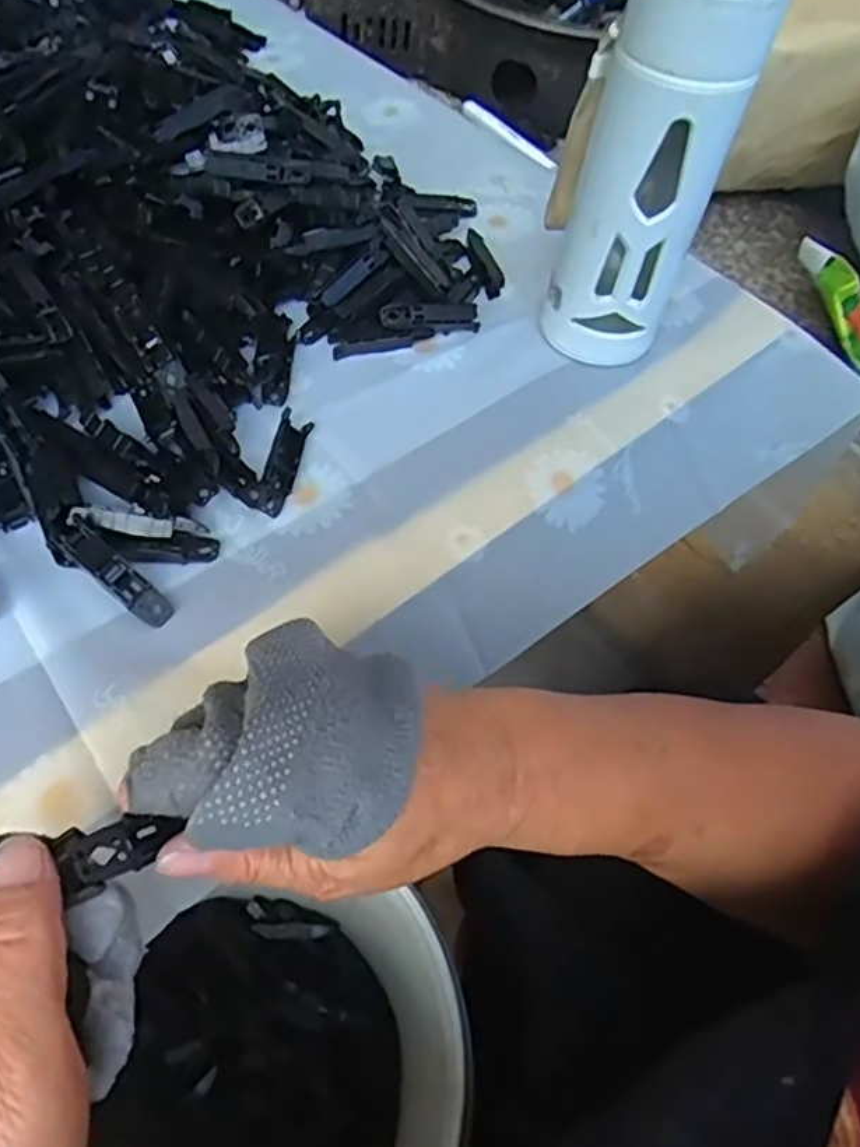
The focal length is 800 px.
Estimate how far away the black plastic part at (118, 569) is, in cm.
37.4
